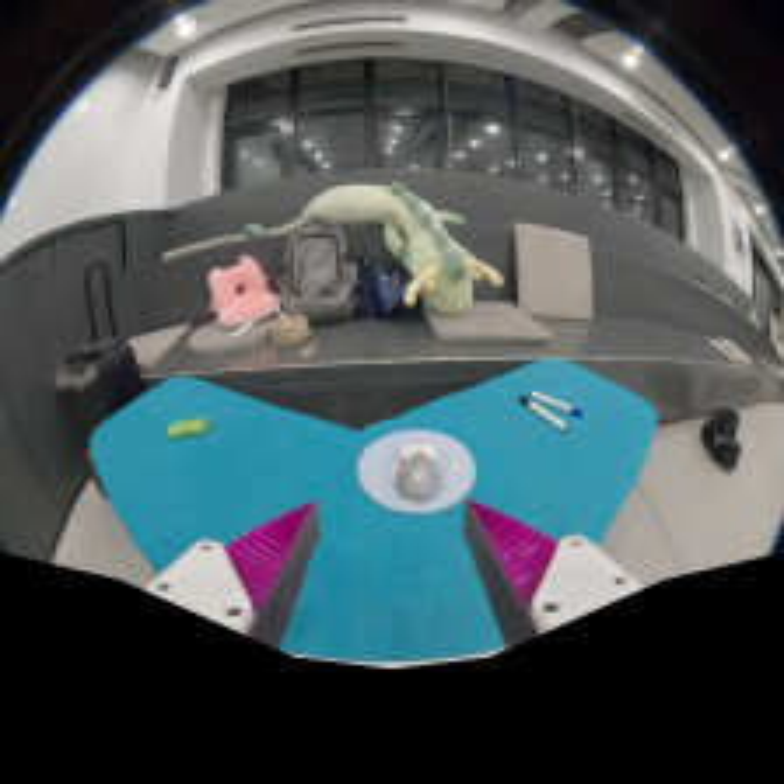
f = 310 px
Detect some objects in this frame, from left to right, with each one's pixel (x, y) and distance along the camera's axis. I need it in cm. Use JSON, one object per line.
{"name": "beige seat cushion", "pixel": [155, 348], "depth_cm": 101.8}
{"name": "green object", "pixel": [197, 425], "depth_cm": 58.4}
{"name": "beige seat cushion", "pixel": [215, 337], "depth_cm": 105.8}
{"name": "pink plush pillow", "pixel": [243, 292], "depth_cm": 124.1}
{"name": "brown tape roll", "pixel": [288, 330], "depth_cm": 103.4}
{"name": "gray backpack", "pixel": [316, 281], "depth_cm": 116.2}
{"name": "dark blue bag", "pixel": [376, 292], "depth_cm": 122.0}
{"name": "round blue mouse pad", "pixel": [376, 463], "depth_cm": 52.1}
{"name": "gray computer mouse", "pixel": [418, 477], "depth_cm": 44.4}
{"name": "green dragon plush toy", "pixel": [442, 271], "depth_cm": 104.8}
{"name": "beige seat cushion", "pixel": [484, 320], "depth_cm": 115.6}
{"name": "beige seat cushion", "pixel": [554, 267], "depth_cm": 128.3}

